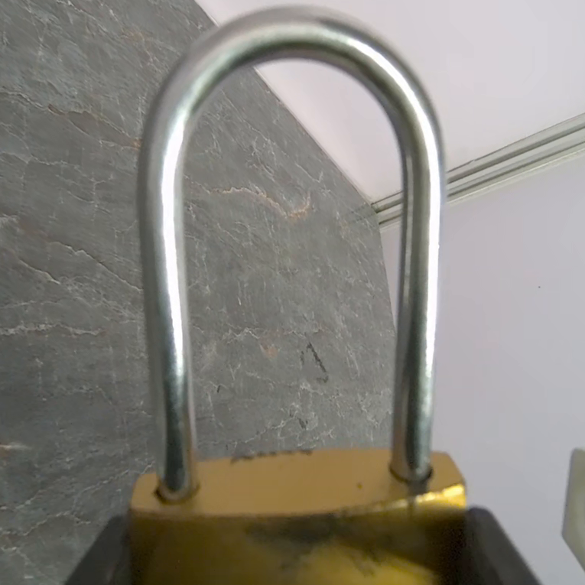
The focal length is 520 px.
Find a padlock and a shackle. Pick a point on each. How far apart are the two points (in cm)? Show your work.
Padlock: at (290, 551), depth ~ 7.7 cm
Shackle: at (290, 32), depth ~ 6.9 cm
Gap across the image ~ 6.9 cm
Depth gap = 7.7 - 6.9 = 0.8 cm
Straight-line distance = sqrt(gap across the image**2 + depth gap**2) = sqrt(6.9**2 + 0.8**2) = 6.9 cm
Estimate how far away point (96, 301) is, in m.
0.291
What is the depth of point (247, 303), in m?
0.418
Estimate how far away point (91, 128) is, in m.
0.328
